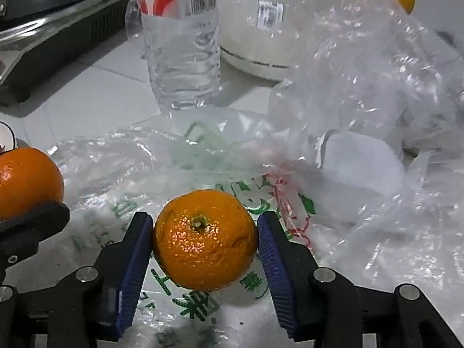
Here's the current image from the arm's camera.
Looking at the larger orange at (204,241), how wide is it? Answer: 4.0 centimetres.
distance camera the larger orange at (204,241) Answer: 10.3 centimetres.
